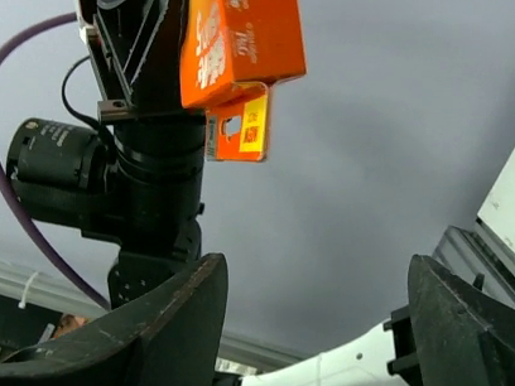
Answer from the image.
forward distance from the fingertips along the gripper's pointing direction to the orange pack:
4.7 cm
lateral gap from the fingertips to the orange pack:
1.9 cm to the left
